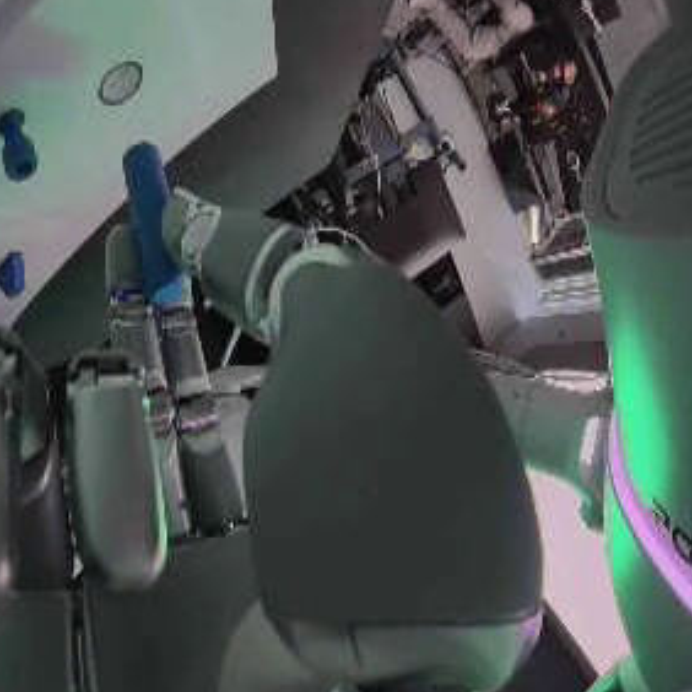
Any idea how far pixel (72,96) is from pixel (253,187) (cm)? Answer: about 35 centimetres
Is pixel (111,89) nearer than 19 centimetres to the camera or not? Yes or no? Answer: yes
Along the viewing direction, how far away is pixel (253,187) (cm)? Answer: about 42 centimetres
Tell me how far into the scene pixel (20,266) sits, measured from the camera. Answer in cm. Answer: about 13 centimetres
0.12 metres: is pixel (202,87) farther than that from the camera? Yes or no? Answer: yes
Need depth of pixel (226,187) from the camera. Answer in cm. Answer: about 34 centimetres
